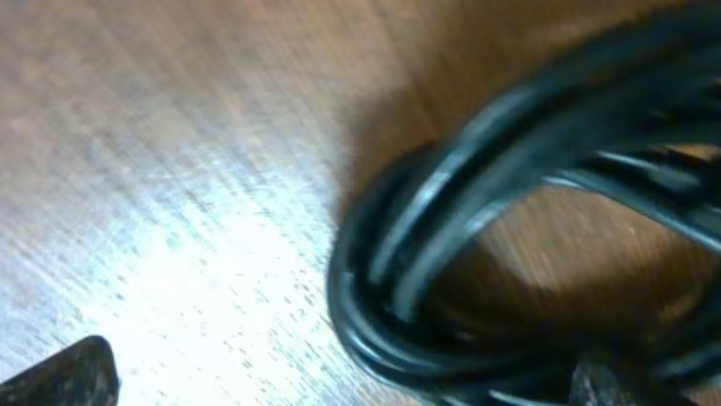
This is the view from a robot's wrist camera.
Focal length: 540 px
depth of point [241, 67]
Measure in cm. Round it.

11 centimeters

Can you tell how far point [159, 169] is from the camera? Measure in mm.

123 millimeters

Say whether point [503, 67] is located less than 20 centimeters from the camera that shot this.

yep

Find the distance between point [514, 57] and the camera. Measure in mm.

113 millimeters

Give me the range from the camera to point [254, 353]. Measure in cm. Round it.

16 centimeters

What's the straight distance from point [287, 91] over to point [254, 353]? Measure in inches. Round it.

3 inches

